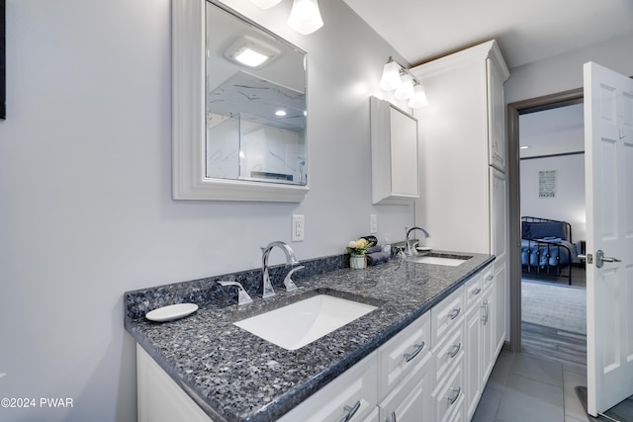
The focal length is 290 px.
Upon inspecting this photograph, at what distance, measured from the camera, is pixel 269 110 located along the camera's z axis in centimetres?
121

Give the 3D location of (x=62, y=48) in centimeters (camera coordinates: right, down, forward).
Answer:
(-66, -42, 76)

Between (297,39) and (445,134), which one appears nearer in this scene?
(297,39)

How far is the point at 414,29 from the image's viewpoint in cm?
197

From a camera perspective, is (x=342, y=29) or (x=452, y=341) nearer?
(x=452, y=341)

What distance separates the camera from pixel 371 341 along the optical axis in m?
0.71

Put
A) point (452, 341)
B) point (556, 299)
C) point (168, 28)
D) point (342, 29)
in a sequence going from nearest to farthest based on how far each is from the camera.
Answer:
point (168, 28) → point (452, 341) → point (342, 29) → point (556, 299)

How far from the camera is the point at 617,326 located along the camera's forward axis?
1.74m

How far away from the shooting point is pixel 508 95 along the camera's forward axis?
2609 mm

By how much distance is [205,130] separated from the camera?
98 cm

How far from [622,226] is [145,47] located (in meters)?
2.58

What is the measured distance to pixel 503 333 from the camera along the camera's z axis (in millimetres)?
2473

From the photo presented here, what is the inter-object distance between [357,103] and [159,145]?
4.03ft

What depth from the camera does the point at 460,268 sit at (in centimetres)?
157

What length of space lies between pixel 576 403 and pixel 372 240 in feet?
5.28

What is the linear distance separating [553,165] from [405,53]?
5.88 meters

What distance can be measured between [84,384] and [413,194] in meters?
1.99

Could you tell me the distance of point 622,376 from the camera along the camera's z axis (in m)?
1.77

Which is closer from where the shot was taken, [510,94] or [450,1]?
[450,1]

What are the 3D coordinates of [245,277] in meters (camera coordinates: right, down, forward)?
(-0.27, 0.25, 1.11)

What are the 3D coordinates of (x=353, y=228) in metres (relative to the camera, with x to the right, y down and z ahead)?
(0.22, 0.11, 1.71)

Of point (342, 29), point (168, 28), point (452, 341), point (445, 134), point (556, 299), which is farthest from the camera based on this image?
point (556, 299)

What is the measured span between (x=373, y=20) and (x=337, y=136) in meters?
0.89
